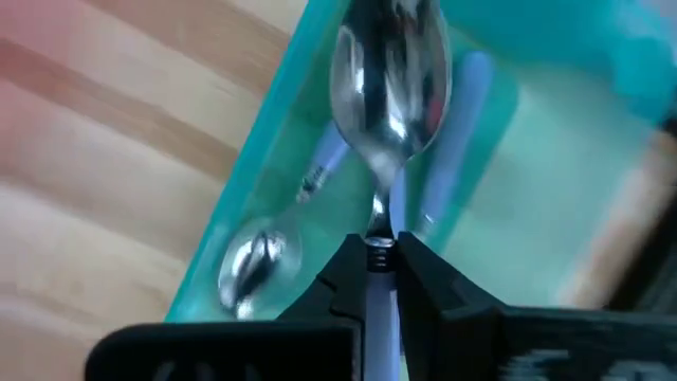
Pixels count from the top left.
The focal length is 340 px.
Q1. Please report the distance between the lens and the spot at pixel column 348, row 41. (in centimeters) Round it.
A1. 10 centimeters

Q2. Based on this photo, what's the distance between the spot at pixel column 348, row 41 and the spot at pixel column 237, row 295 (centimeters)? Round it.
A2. 14 centimeters

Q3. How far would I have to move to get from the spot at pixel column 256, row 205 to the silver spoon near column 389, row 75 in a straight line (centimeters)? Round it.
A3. 11 centimeters

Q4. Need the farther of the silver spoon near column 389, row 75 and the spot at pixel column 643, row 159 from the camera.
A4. The spot at pixel column 643, row 159

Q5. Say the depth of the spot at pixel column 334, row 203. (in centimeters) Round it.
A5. 19 centimeters

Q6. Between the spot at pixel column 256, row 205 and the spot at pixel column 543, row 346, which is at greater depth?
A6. The spot at pixel column 256, row 205

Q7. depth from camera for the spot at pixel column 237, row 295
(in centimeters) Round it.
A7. 18 centimeters

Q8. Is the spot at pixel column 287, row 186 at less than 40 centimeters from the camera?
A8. Yes

